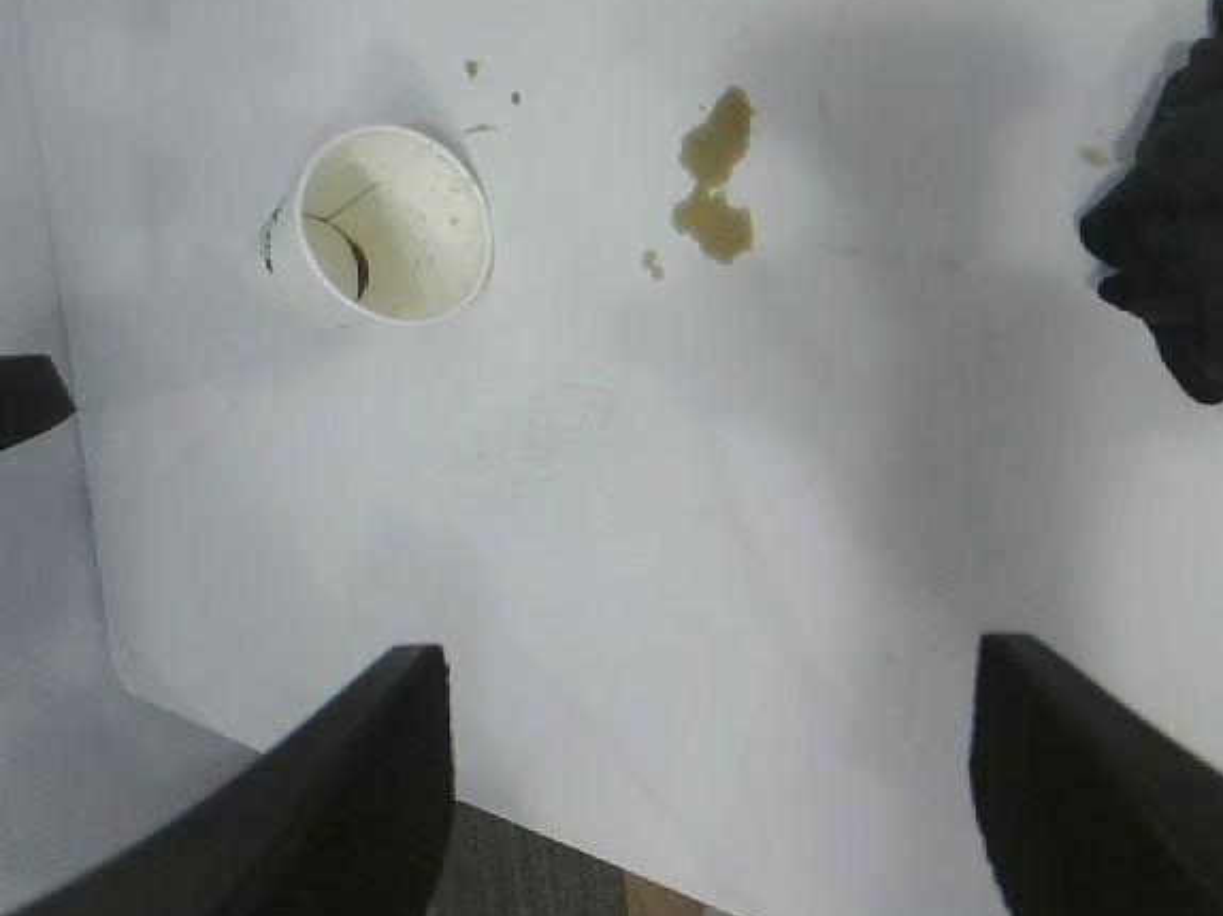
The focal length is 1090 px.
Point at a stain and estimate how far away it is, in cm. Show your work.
Position in the image: (716, 224)
Edge pixels: (712, 258), (714, 105)
Size in the image = √((714 - 712)² + (258 - 105)²) = 153 px
True size ≈ 5.5 cm
Depth = focal length × true size / size in the image = 1090 × 5.5 / 153 = 39.2 cm
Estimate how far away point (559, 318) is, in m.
0.47
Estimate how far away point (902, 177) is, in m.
0.36
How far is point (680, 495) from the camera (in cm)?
43.1
